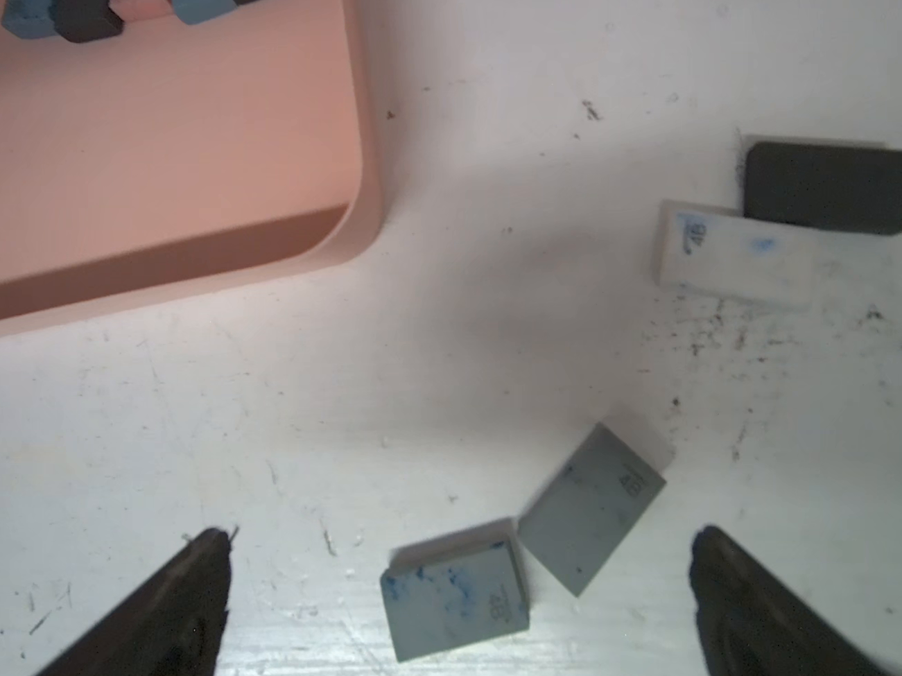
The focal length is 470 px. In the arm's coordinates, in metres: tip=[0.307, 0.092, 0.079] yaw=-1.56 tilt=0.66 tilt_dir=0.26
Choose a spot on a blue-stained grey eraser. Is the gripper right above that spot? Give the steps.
Blue-stained grey eraser: pixel (455, 599)
Where the gripper would land: (500, 482)
Offset right in the image ≈ -0.013 m
Offset up in the image ≈ -0.033 m
Image right, in the arm's axes = (cos(yaw), sin(yaw)) = (cos(-1.56), sin(-1.56)) = (0.011, -1.000)
Image up, in the arm's axes = (-sin(yaw), cos(yaw)) = (1.000, 0.011)
Move = offset right * image right + offset up * image up = -0.013 * (0.011, -1.000) + (-0.033) * (1.000, 0.011) = (-0.033, 0.013) m
Goal = tip + move = (0.307, 0.092) + (-0.033, 0.013) = (0.274, 0.105) m
Distance to move = sqrt((-0.033)^2 + 0.013^2) = 0.035 m
Lined up (within 0.02 m)? 0.035 >= 0.02, so no
